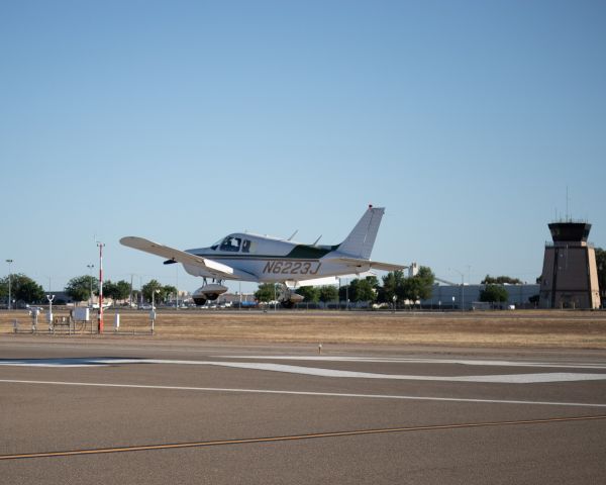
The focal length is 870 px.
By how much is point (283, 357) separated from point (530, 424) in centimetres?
1359

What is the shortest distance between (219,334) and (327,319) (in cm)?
1976

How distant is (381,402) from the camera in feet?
47.8

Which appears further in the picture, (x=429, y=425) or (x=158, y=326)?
(x=158, y=326)

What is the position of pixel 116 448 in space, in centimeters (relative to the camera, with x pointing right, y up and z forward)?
(-216, -238, 1009)

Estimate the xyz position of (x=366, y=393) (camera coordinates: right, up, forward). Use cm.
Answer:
(115, -275, 1591)

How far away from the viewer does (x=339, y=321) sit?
5884 cm

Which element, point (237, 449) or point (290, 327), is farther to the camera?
point (290, 327)

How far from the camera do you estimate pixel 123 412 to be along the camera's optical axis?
13.0 meters

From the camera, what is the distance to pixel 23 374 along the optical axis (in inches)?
746

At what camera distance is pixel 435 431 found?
11469 millimetres

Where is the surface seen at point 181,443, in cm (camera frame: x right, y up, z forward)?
(-146, -240, 1044)

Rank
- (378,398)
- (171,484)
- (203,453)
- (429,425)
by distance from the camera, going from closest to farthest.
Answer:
(171,484), (203,453), (429,425), (378,398)

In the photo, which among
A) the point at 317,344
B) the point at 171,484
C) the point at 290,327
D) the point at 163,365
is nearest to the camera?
the point at 171,484

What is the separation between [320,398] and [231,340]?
2183cm

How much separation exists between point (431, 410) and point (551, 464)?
4376mm

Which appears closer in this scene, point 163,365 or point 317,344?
point 163,365

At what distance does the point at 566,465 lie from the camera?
364 inches

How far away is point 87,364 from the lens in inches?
854

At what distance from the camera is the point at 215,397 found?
15047 mm

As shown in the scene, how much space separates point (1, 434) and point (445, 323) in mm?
48116

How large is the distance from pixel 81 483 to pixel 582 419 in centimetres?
760

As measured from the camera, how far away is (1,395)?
15070mm
